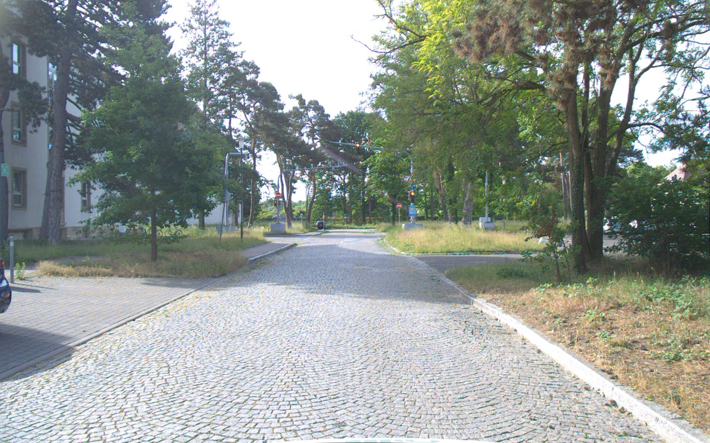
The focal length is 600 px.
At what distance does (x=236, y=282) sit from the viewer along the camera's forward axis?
1550 cm

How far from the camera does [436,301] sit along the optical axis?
11536 mm

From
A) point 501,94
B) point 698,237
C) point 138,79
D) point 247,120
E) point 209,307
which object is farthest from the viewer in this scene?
point 247,120

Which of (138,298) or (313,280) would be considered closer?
(138,298)

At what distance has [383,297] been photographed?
11.7 metres

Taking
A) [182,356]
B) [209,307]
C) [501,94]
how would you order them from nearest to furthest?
[182,356], [209,307], [501,94]

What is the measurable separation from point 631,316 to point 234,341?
5.12m

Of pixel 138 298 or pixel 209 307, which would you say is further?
pixel 138 298

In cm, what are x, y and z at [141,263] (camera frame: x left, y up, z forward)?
(732, -146, 1987)

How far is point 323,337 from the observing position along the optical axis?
25.4 feet

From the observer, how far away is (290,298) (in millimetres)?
11653

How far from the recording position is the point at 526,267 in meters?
15.3

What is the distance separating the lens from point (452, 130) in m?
16.5

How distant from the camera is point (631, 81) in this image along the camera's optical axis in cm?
1548

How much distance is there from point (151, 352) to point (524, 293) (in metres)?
6.43

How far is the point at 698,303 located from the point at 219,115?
58391mm

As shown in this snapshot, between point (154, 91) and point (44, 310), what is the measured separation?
378 inches

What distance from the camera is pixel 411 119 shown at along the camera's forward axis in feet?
50.7

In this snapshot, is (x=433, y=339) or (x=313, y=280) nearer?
(x=433, y=339)

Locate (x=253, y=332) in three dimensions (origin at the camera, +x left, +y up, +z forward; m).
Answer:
(1.48, -1.50, 8.23)

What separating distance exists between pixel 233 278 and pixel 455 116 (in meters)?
7.78

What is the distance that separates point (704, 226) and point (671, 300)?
17.3ft

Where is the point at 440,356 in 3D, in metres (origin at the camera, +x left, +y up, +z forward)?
(-0.91, -1.51, 6.85)
